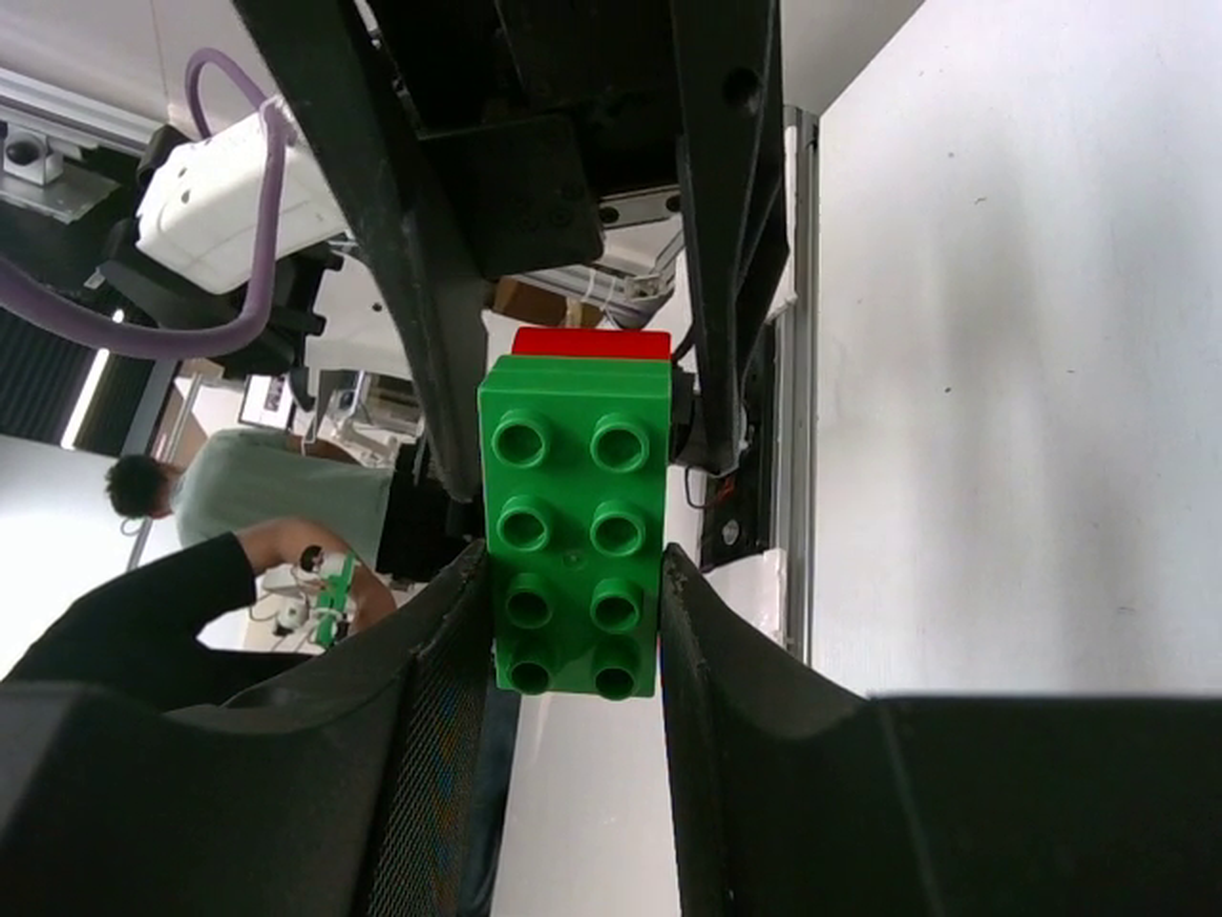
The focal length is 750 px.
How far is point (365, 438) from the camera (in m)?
3.116
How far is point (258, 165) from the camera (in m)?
0.333
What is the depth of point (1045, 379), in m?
0.358
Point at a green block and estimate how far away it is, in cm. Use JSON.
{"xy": [575, 430], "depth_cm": 12.2}
